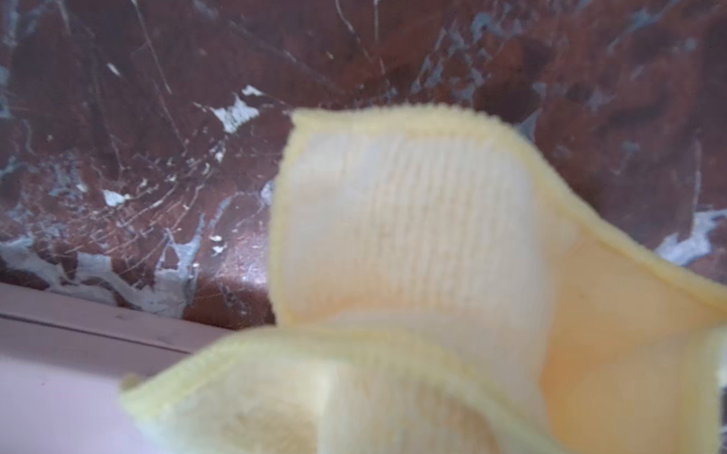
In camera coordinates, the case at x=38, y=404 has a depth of 5 inches.
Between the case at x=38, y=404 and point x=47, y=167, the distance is 3 inches.
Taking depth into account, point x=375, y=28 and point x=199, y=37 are 2 inches apart.
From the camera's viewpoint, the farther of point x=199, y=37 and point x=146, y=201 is point x=146, y=201.
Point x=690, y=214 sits 4 inches from the camera.
